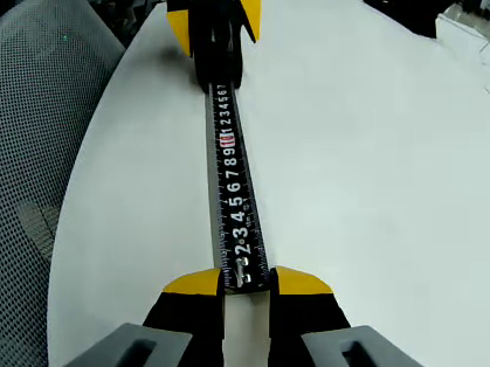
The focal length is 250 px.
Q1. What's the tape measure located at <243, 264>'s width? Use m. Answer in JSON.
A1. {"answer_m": 0.024}

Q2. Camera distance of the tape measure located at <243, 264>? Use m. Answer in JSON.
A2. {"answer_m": 0.118}

